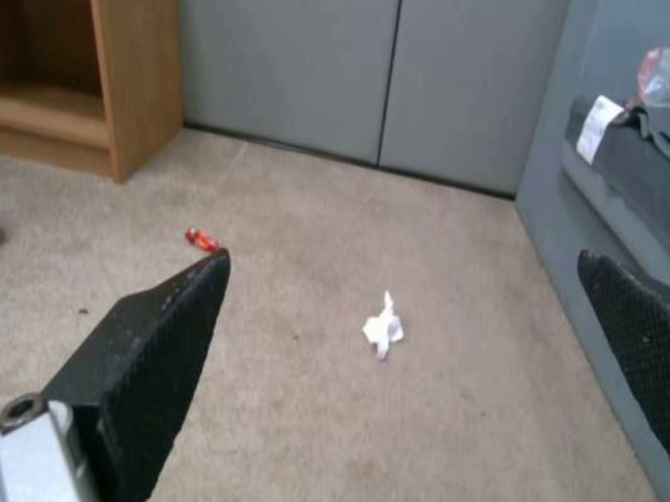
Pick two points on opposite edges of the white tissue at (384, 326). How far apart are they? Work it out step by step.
Real span ~ 5.5 cm
Edge pixels: (371, 317), (402, 338)
Apparent span = sqrt((402 - 371)**2 + (338 - 317)**2) = 37 px
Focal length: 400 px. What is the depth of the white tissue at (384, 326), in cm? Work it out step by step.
Distance = focal length * real span / apparent span = 400 * 5.5 / 37 = 59.5 cm
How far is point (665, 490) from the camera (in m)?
0.502
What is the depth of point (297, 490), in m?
0.422
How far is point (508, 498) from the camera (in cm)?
45.8
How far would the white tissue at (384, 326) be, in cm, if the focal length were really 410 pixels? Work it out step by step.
Distance = focal length * real span / apparent span = 410 * 5.5 / 37 = 60.9 cm
